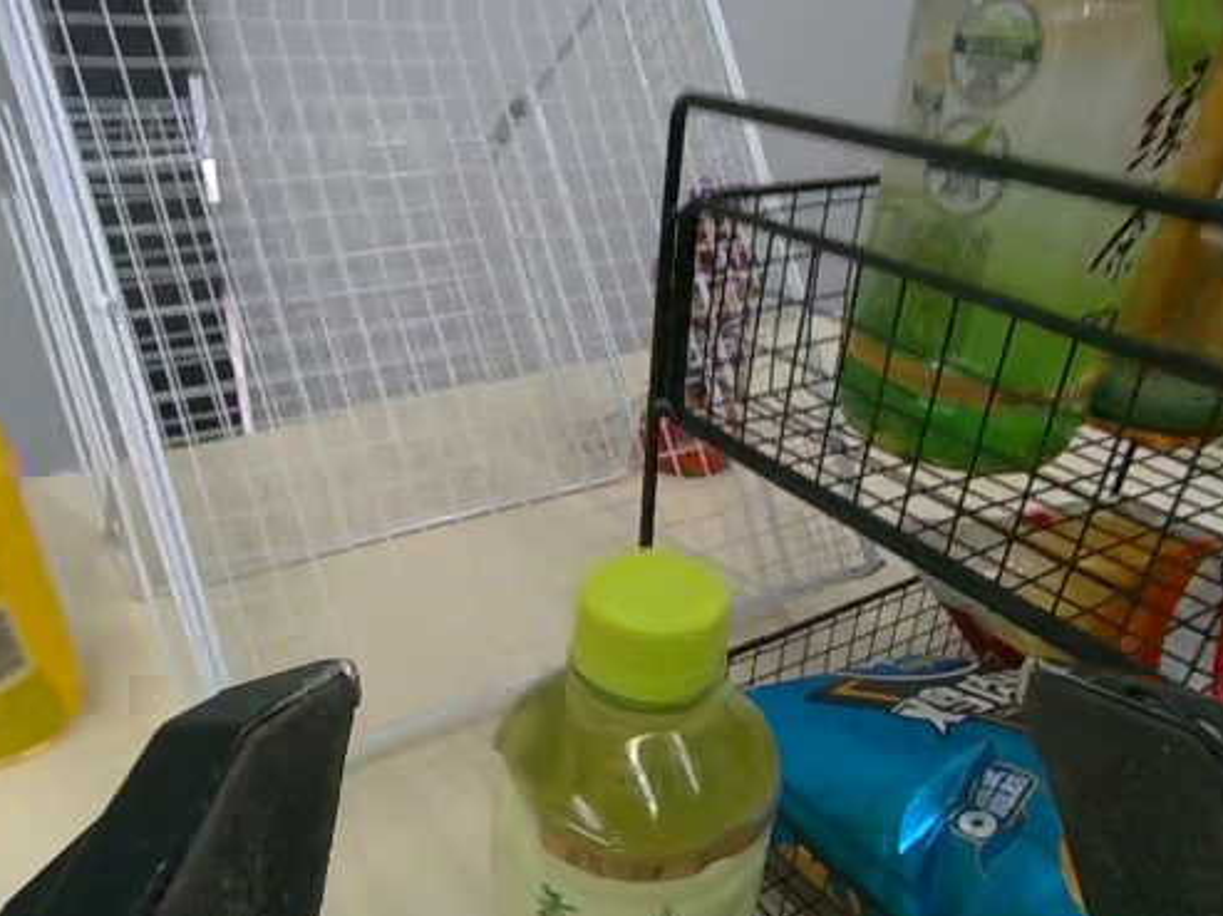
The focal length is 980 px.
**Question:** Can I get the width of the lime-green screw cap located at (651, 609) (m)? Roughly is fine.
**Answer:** roughly 0.03 metres

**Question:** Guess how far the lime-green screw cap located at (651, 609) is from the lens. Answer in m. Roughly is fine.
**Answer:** roughly 0.18 metres

